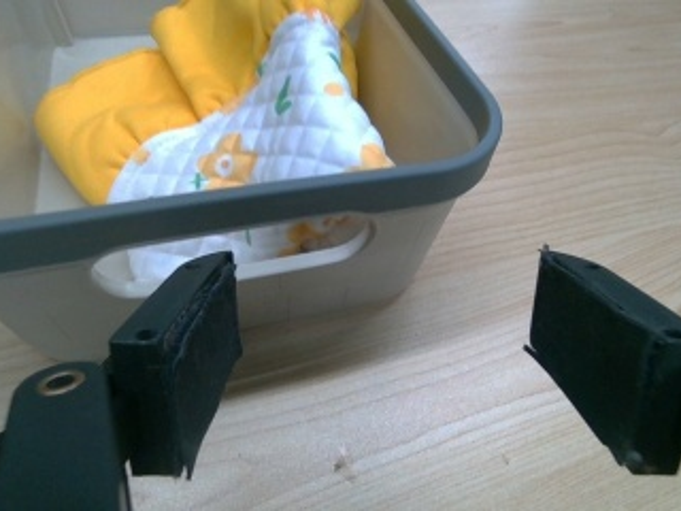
### i need the depth for the yellow-and-white quilted cloth at 239,139
Approximately 191 mm

### Okay, the translucent grey-rimmed plastic bin at 207,207 versus point 603,424: which one's closer to the camera?
Point 603,424

### What's the depth of point 379,318 in this frame?
Approximately 210 mm

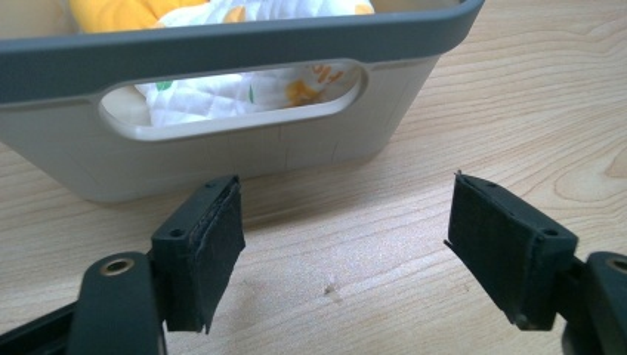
### i need the depth for point 605,156
Approximately 203 mm

### Okay, the cloth at 222,92 versus point 584,39: which one's closer to the camera?
The cloth at 222,92

### What's the depth of point 22,193 in this frame?
Approximately 150 mm

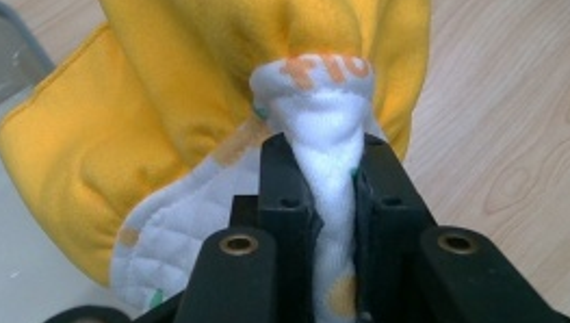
### i need the depth for point 490,35
Approximately 367 mm

### Okay, the yellow cloth at 248,14 versus point 163,194: which one's closer to the camera?
The yellow cloth at 248,14

### What's the depth of point 334,200 in this frame?
Approximately 86 mm

